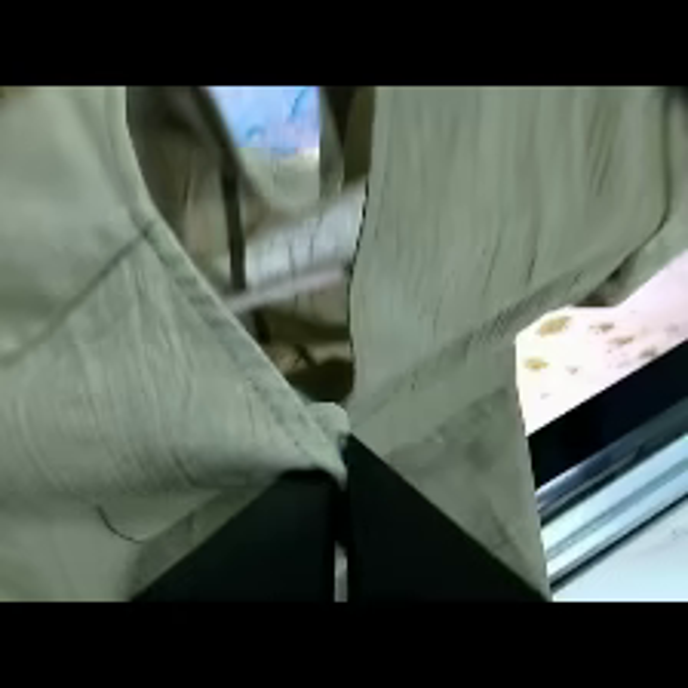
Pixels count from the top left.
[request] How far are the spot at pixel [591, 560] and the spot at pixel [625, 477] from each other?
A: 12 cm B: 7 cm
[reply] B
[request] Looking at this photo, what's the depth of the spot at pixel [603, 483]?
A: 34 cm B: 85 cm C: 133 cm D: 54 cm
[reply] D
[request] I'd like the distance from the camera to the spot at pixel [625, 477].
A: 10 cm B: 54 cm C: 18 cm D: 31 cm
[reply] B
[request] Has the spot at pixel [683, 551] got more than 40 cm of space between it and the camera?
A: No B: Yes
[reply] B
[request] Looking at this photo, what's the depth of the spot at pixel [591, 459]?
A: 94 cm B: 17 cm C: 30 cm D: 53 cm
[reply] D
